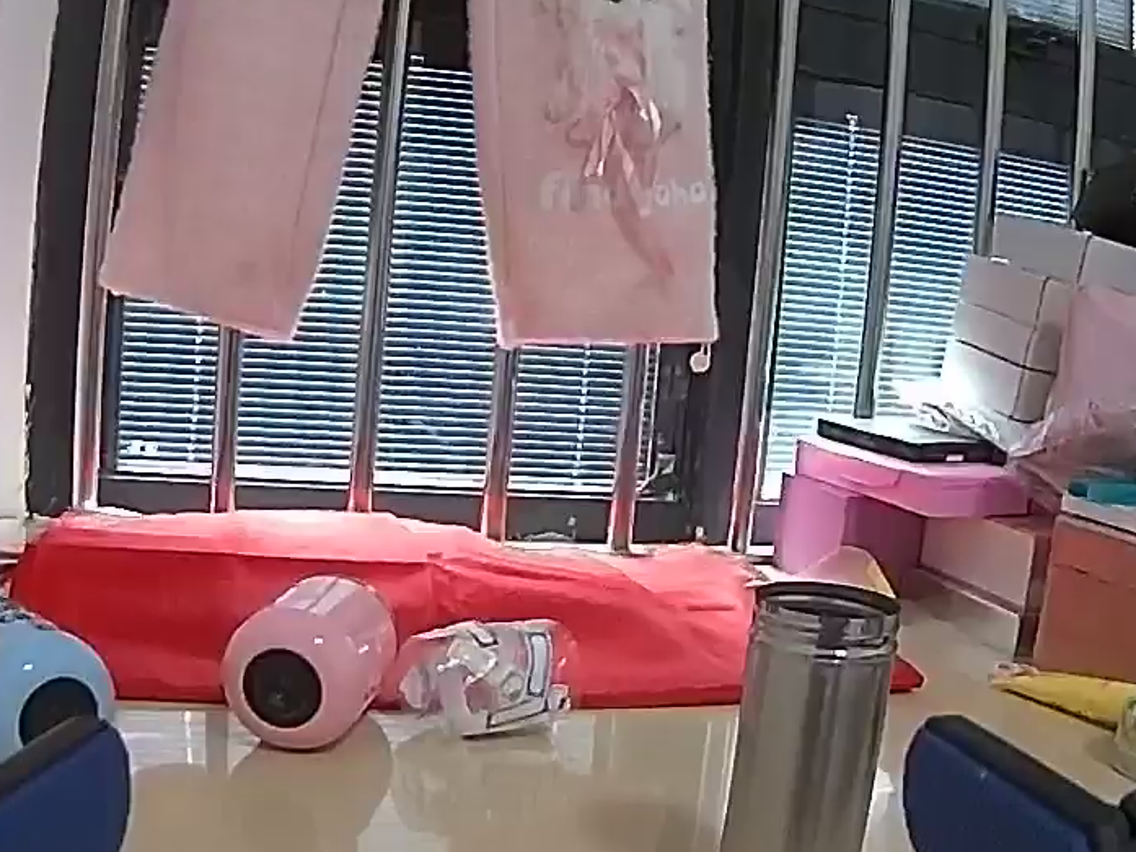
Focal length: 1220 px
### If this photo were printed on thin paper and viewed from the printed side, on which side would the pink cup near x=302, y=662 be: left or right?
left

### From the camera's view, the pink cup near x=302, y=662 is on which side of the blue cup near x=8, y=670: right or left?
right

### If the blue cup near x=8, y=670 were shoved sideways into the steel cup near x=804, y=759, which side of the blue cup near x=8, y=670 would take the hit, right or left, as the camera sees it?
right

